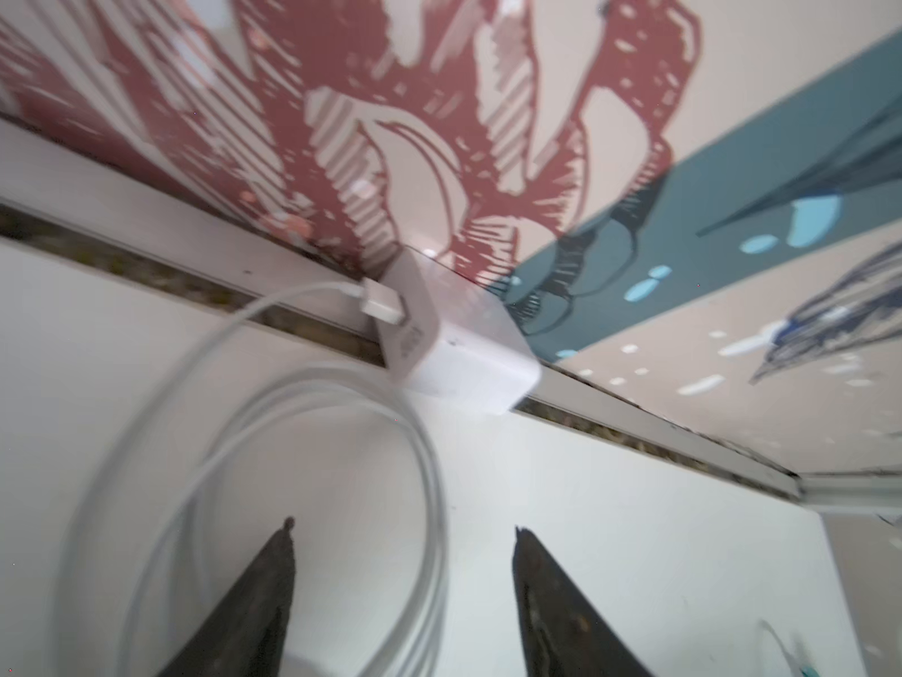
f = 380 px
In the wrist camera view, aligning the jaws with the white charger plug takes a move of 0.7 inches right and 1.1 inches up.
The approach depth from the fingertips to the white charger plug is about 1.7 inches.
